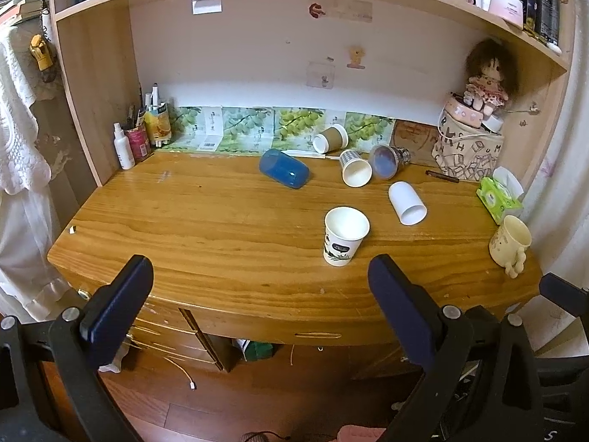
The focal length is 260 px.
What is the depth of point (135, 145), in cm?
68.1
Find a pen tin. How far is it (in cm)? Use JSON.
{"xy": [138, 141], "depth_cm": 67.9}
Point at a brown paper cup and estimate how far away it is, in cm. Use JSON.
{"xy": [330, 138], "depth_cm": 68.3}
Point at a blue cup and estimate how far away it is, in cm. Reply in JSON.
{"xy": [284, 168], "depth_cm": 58.1}
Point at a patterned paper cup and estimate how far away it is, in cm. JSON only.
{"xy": [355, 168], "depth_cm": 58.1}
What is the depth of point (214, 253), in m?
0.45
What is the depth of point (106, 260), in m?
0.43
